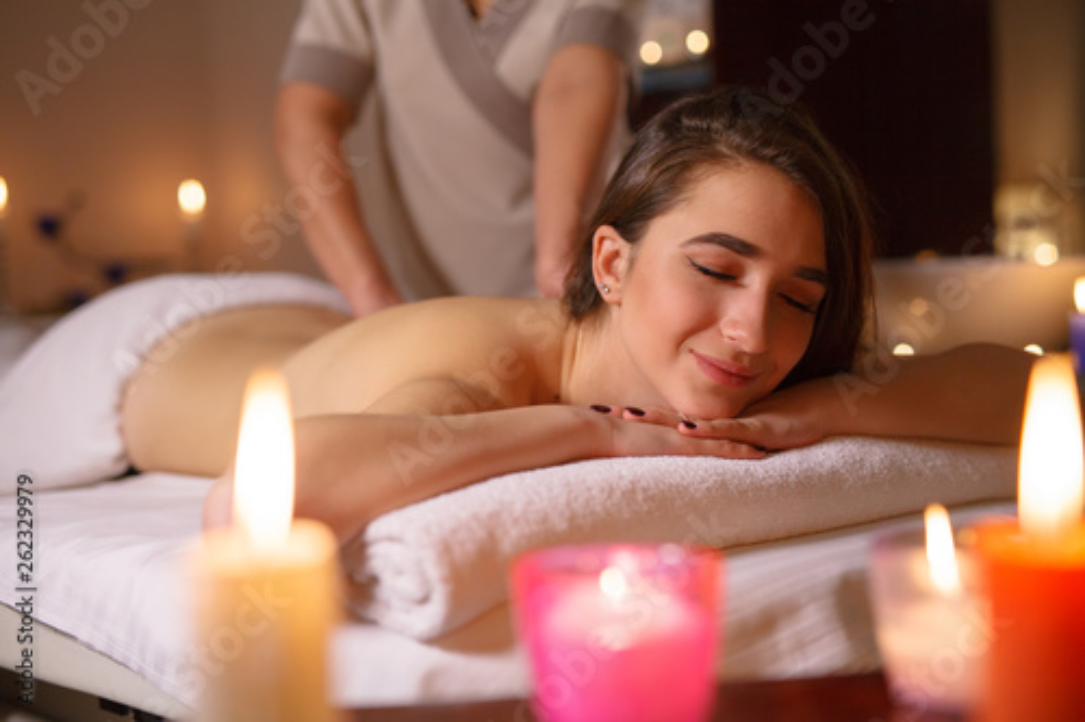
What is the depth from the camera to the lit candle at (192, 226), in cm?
272.9
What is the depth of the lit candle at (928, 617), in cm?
50.4
